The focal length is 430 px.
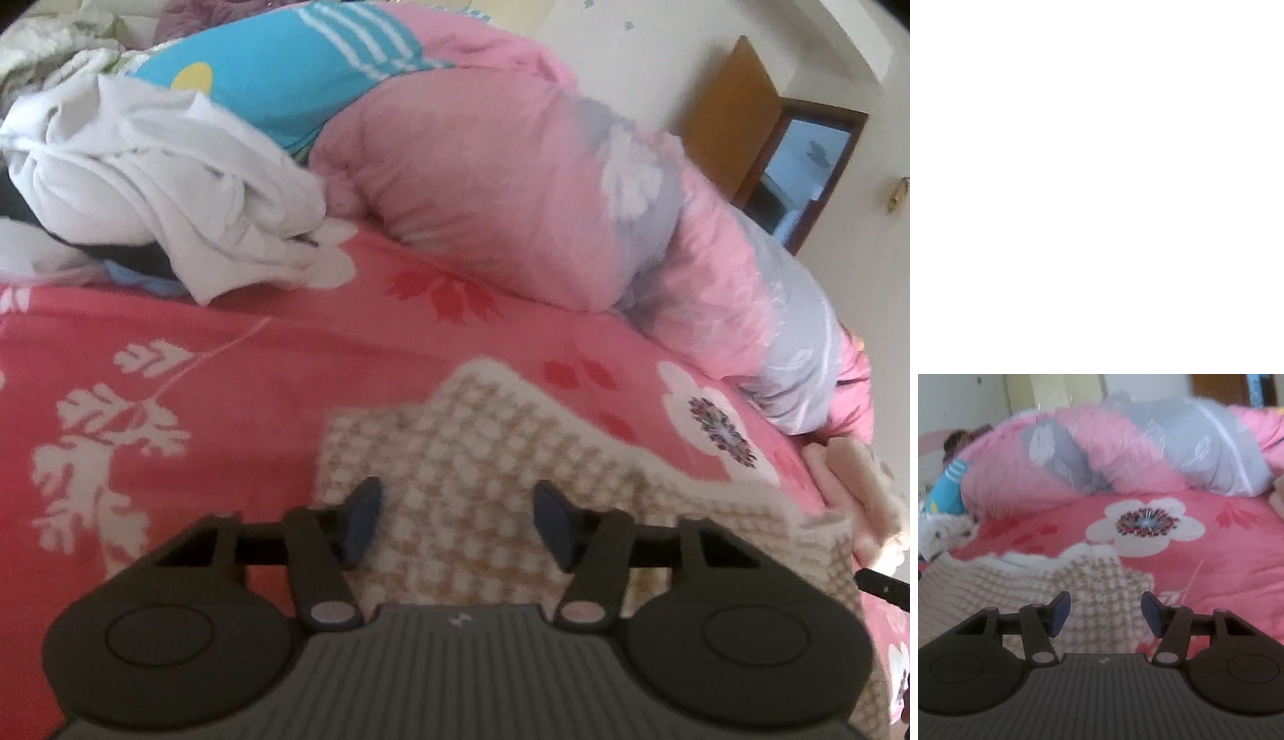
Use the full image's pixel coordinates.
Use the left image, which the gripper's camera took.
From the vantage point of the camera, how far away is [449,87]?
34.9 cm

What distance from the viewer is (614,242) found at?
1.554 feet

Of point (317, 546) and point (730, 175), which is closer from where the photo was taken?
point (317, 546)

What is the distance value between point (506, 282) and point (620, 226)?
0.533ft

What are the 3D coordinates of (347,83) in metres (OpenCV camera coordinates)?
(-0.109, -0.302, 0.329)

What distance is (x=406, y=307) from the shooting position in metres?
0.371

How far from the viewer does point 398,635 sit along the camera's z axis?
53 millimetres

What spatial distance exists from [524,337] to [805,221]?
2368 millimetres

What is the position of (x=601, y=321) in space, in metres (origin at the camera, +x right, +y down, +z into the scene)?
(0.200, -0.097, 0.564)

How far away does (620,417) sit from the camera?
15.67 inches

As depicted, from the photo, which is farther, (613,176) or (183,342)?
(613,176)

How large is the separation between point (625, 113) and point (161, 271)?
266.6cm

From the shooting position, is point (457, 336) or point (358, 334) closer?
point (358, 334)

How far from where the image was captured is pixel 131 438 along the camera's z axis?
5.86 inches

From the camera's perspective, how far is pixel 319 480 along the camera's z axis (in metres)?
0.181

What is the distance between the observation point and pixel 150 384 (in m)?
0.179

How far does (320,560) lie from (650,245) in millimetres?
555
